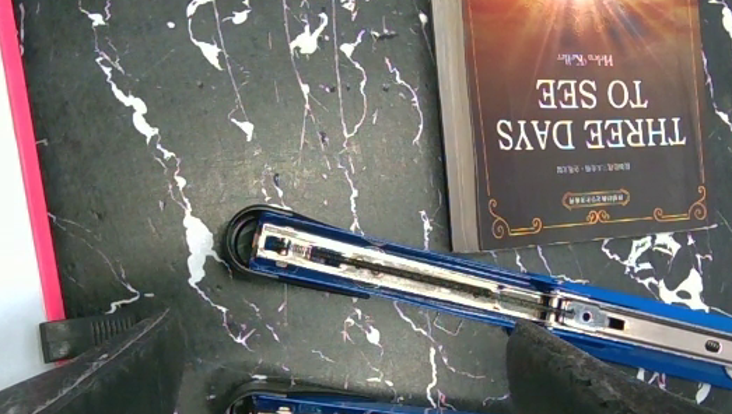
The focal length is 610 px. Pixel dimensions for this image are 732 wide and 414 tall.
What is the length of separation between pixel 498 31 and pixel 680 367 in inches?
7.21

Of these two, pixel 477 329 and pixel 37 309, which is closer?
pixel 37 309

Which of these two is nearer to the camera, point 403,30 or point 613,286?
point 403,30

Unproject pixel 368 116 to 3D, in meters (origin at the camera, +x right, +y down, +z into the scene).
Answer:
(0.001, -0.039, 0.272)

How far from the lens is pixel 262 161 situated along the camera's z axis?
10.11 inches

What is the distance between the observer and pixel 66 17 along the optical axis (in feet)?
0.785

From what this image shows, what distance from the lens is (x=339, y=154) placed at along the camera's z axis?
267mm

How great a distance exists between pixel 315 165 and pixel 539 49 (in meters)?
0.116

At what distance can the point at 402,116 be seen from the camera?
27.7cm

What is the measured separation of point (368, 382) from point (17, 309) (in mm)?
143

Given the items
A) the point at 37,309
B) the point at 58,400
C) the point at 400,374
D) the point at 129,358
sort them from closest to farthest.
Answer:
the point at 58,400 < the point at 129,358 < the point at 37,309 < the point at 400,374

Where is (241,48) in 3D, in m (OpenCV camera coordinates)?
(-0.052, -0.066, 0.258)

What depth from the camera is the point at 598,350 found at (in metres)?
0.285

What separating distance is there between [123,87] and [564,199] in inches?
7.80

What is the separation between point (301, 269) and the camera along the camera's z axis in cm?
23.1

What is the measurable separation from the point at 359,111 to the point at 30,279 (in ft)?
0.486

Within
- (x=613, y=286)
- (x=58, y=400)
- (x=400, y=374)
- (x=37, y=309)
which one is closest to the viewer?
(x=58, y=400)

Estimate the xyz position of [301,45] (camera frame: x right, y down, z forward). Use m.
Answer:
(-0.028, -0.069, 0.266)

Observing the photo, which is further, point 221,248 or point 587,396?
point 221,248

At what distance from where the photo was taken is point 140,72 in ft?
0.806

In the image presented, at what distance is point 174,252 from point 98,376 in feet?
0.488

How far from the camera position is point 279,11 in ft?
0.868

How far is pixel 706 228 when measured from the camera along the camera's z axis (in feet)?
1.053
